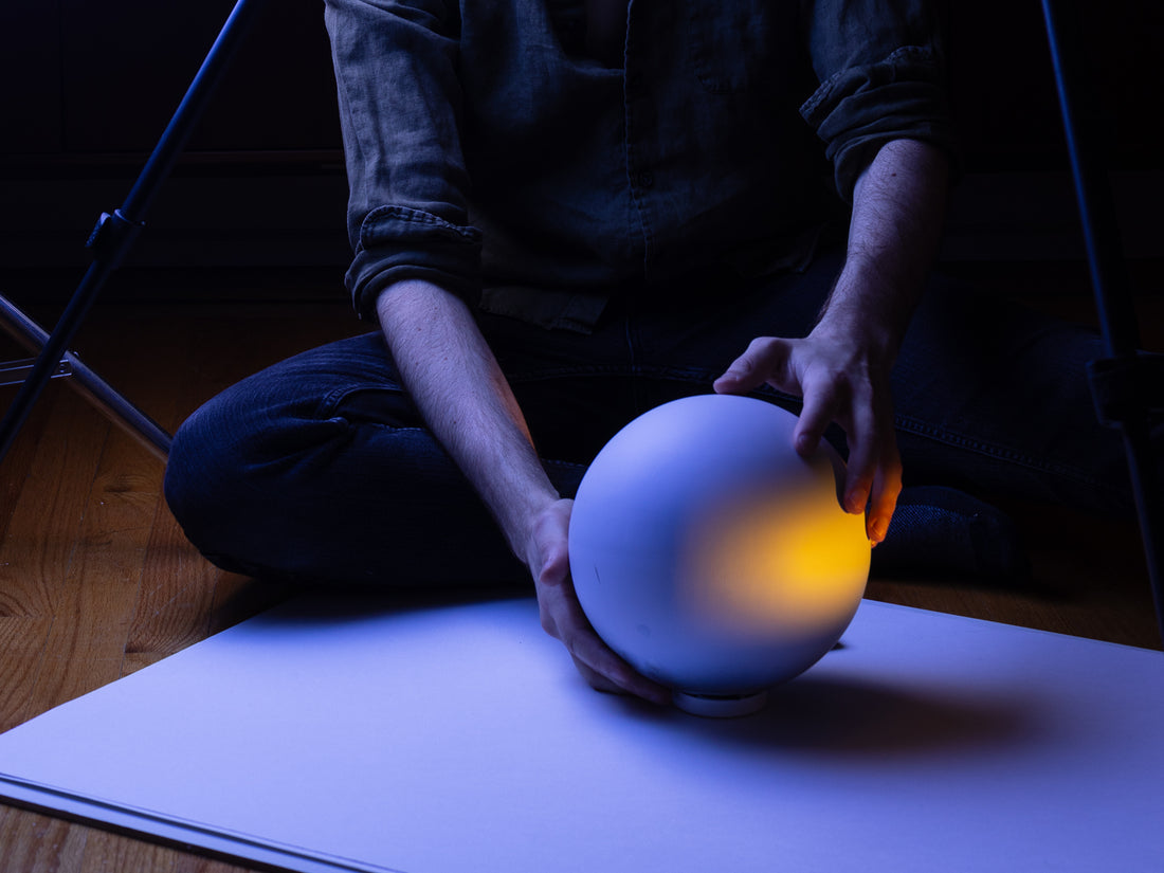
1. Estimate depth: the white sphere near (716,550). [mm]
1228 mm
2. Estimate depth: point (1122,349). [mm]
1217 mm
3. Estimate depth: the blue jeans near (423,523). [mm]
1592 mm
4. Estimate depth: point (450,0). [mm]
1746 mm
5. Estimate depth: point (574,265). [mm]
1765 mm
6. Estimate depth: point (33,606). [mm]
1612 mm
